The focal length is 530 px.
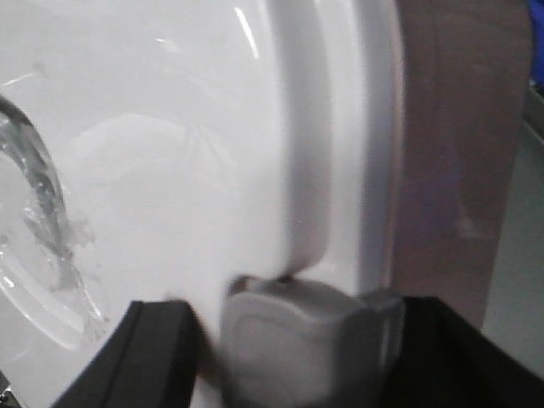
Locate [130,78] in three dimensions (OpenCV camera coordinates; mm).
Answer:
(-27, -24, 102)

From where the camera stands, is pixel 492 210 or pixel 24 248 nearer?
pixel 492 210

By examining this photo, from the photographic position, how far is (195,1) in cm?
8.5

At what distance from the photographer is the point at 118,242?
0.121m

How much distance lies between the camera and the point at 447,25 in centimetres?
8.5

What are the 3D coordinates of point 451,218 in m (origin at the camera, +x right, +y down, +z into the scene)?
(0.034, 0.003, 0.101)

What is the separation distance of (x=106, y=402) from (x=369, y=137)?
0.055 m

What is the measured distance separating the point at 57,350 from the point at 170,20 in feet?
0.416

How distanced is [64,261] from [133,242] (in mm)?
39

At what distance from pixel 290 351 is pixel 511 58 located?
0.213ft

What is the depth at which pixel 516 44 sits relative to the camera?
9.5 cm

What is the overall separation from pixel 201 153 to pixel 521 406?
0.207 feet

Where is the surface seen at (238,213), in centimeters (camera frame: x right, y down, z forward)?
(-0.6, 0.2, 9.2)

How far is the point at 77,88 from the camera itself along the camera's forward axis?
0.376 feet

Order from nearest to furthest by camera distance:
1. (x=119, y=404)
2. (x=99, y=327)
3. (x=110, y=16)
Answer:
1. (x=119, y=404)
2. (x=110, y=16)
3. (x=99, y=327)

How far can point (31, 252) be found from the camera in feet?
0.512

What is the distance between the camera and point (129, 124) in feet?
0.352

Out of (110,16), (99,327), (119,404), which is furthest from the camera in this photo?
(99,327)

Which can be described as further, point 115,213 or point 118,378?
point 115,213

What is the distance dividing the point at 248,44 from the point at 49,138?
6.8cm

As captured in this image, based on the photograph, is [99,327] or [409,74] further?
[99,327]

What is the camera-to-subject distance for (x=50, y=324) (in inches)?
6.64

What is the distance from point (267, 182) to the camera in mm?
86
